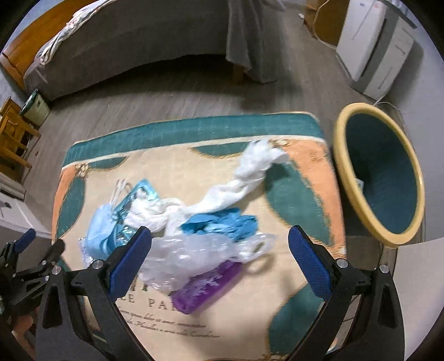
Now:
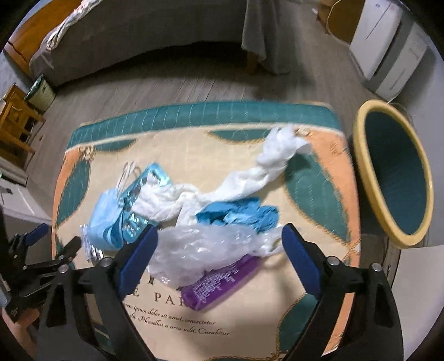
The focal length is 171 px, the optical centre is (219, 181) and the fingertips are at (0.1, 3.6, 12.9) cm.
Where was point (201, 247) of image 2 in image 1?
[182, 254]
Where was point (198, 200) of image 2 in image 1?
[183, 212]
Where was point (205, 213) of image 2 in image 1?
[189, 225]
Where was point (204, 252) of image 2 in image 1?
[185, 259]
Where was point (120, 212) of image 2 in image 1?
[114, 225]
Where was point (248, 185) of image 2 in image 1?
[227, 197]
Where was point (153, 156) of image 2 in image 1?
[142, 172]
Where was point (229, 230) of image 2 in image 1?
[207, 239]
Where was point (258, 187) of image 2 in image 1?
[236, 198]
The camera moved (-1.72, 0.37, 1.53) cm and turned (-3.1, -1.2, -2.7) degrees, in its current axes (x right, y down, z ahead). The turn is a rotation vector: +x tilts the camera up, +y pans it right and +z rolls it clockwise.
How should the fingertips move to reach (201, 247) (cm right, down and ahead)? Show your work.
In image 1: (182, 254)
Lens distortion: too large to triangulate
Depth by eye ≈ 12.7 cm
Right of the camera ≈ -1.5 cm
Down from the camera ≈ 5.1 cm
Offset = (right, down, depth) - fingertips = (-1.5, 5.1, 12.7) - (0.1, 3.6, 12.9) = (-1.6, 1.5, -0.2) cm
Between the fingers? maybe
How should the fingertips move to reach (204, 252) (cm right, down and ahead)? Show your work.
In image 1: (185, 259)
Lens distortion: too large to triangulate
Depth by eye ≈ 12.7 cm
Right of the camera ≈ -1.2 cm
Down from the camera ≈ 5.6 cm
Offset = (right, down, depth) - fingertips = (-1.2, 5.6, 12.7) - (0.1, 3.6, 12.9) = (-1.3, 2.0, -0.2) cm
Between the fingers? no
